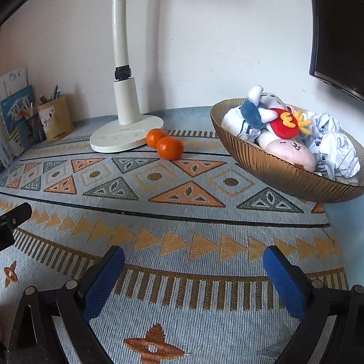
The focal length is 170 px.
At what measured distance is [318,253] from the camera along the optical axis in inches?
4.90

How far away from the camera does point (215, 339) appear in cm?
8.3

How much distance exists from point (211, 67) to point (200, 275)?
0.387m

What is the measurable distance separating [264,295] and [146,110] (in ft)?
1.440

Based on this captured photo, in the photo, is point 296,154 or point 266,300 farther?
point 296,154

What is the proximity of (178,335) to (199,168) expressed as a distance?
0.202 m

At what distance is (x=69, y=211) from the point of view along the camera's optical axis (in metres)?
0.189

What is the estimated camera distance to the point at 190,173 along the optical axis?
23.3 centimetres

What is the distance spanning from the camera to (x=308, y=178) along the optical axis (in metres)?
0.115

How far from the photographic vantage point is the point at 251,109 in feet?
0.529

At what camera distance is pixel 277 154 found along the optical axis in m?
0.139

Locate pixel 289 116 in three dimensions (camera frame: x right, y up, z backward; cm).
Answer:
(11.3, 7.3, -14.9)

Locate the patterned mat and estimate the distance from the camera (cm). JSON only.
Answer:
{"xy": [179, 223], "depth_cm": 17.0}

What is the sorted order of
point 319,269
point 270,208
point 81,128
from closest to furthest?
point 319,269, point 270,208, point 81,128

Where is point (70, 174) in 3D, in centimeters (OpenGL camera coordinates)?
(-19.3, 1.7, -25.4)

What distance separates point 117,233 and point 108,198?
0.057 m

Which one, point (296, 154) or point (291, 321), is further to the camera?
point (296, 154)

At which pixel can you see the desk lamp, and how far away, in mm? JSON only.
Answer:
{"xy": [125, 134], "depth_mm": 310}

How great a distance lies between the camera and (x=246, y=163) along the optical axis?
0.174 metres
